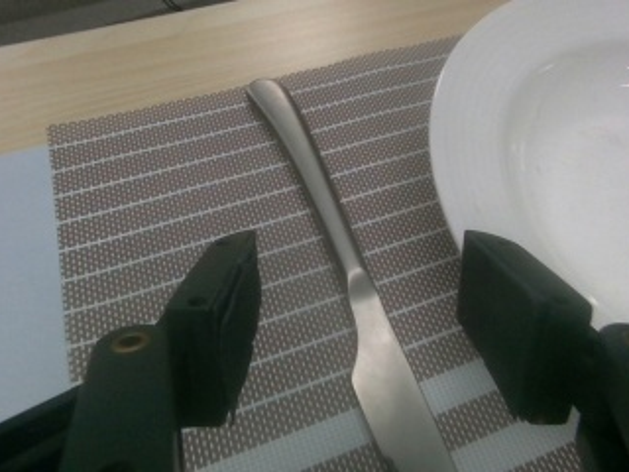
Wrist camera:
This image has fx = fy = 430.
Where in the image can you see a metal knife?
(335,236)
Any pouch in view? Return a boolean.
False
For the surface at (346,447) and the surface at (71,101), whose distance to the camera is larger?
surface at (71,101)
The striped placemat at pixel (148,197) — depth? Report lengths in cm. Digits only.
17.1
